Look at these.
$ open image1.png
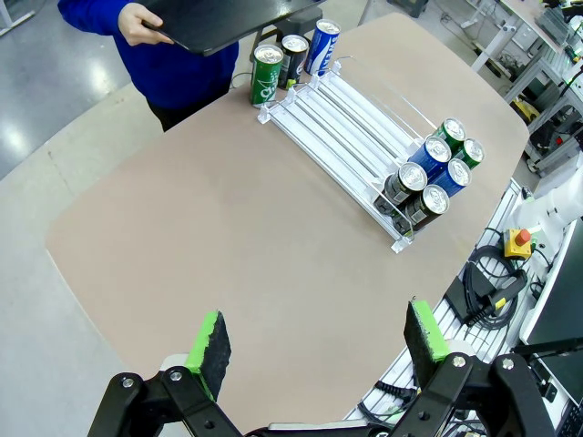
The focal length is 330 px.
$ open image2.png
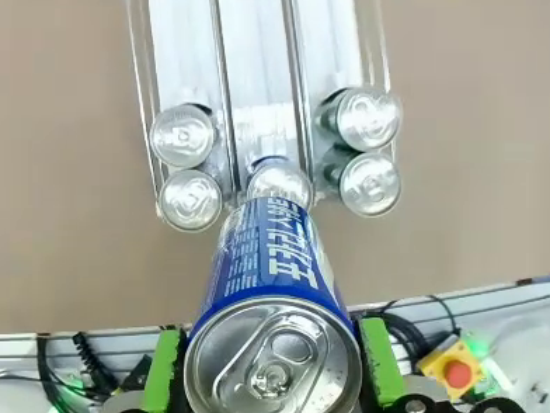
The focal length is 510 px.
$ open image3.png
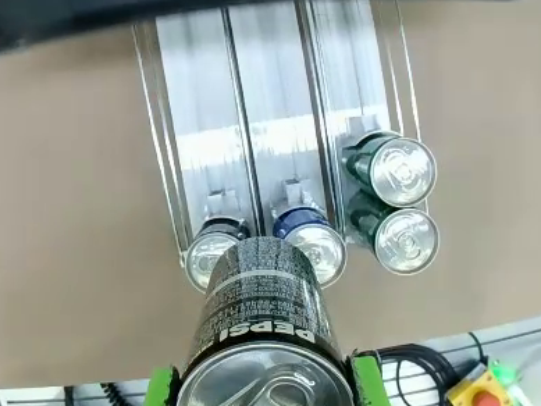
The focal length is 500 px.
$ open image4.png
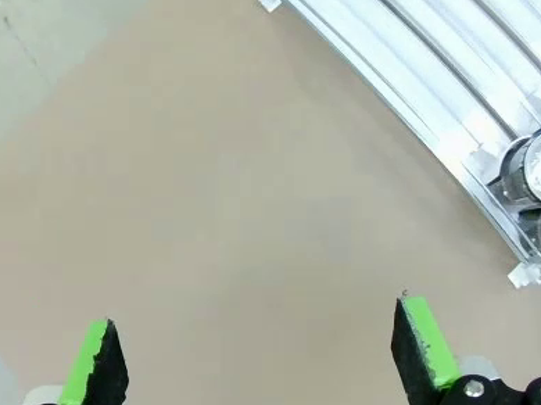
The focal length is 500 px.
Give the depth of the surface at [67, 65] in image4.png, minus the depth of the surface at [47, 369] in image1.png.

42.0 centimeters

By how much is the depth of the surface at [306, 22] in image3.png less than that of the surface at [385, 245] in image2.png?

7.7 centimeters

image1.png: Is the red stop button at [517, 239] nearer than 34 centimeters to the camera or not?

no

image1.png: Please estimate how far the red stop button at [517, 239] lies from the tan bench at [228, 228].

~75.6 centimeters

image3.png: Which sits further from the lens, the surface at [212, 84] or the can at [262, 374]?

the surface at [212, 84]

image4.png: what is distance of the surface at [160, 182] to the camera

~49.2 centimeters

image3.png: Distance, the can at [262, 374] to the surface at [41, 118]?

~45.7 centimeters

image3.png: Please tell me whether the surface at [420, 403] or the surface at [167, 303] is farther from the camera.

the surface at [420, 403]

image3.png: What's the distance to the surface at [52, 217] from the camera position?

~50.7 centimeters

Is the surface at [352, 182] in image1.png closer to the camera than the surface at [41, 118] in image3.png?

no

